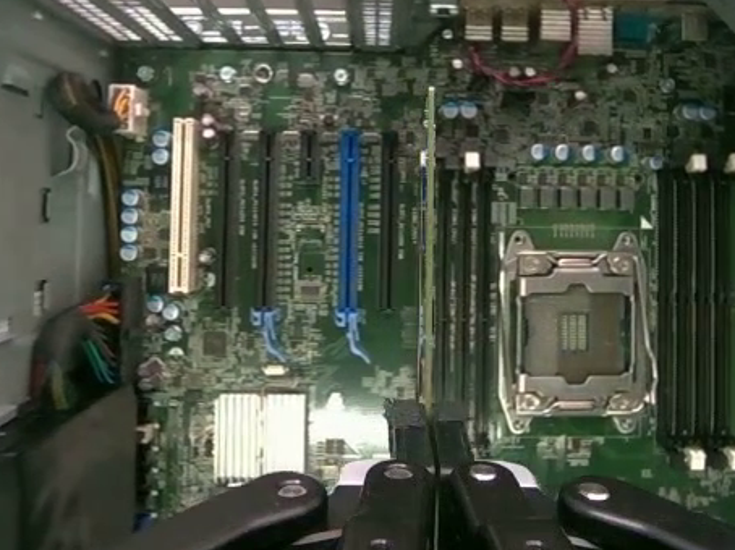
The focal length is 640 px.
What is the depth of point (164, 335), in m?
0.319
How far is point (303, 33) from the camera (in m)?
0.300
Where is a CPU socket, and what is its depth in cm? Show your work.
Position in the image: (575, 358)
Endpoints: (577, 251), (577, 414)
Apparent span = 414 - 251 = 163 px
True span ≈ 8.3 cm
Depth = focal length × true span / apparent span = 640 × 8.3 / 163 = 32.6 cm
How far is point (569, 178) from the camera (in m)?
0.330
